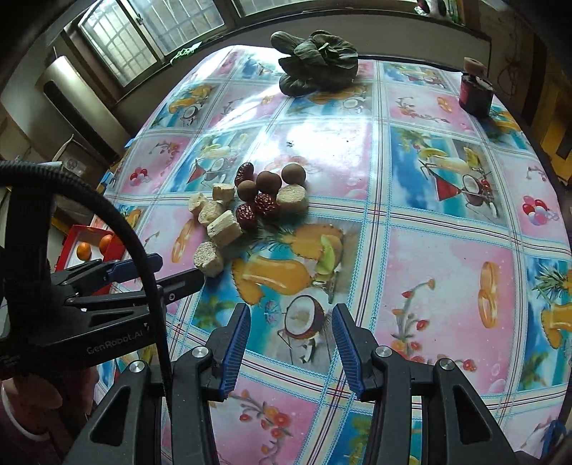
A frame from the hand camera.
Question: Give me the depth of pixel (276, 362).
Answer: 151 millimetres.

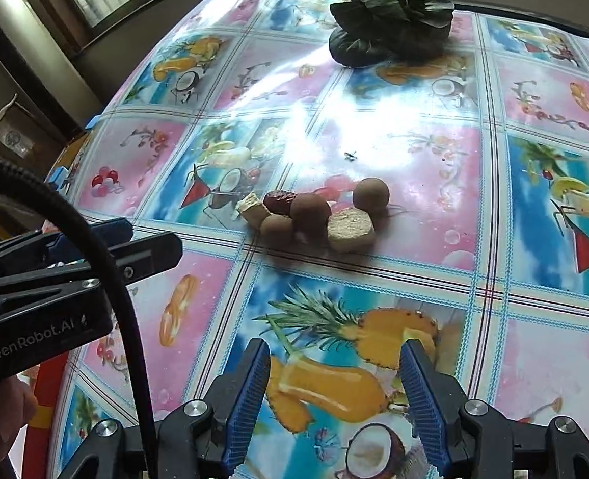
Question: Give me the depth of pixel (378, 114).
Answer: 245 millimetres.

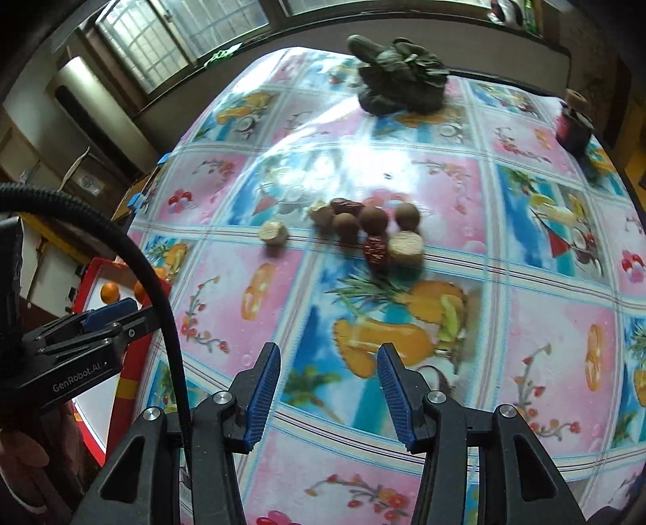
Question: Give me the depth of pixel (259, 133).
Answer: 317 millimetres.

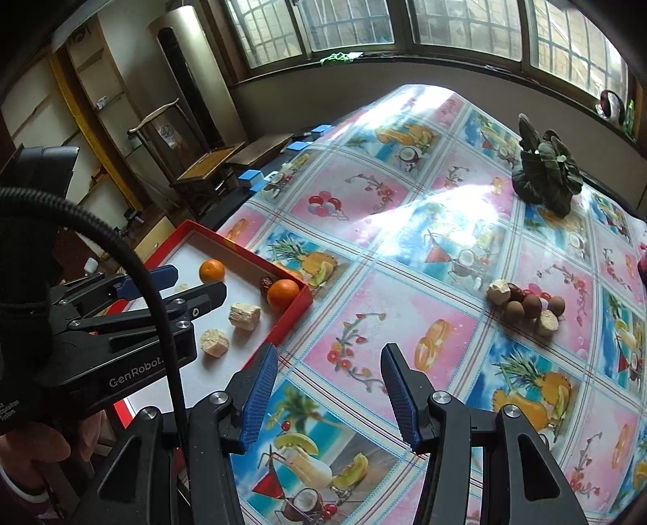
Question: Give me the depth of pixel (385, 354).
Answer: 113 millimetres.

